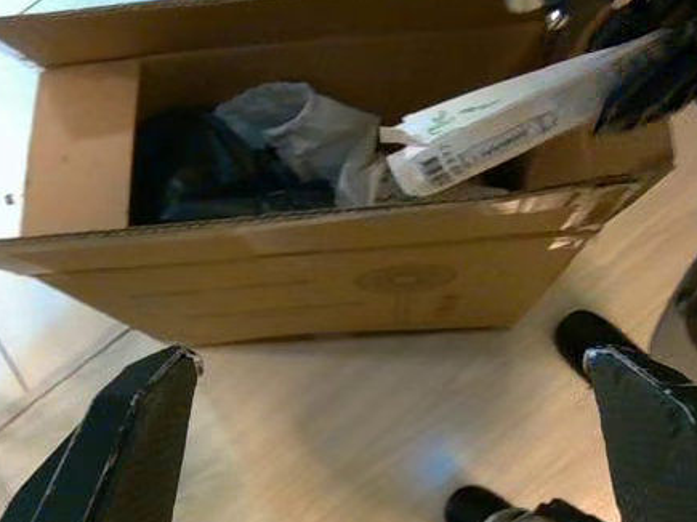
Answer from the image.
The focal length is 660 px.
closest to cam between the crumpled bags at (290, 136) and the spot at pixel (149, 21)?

spot at pixel (149, 21)

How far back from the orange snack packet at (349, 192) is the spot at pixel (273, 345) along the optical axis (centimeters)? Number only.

Can't see any orange snack packet.

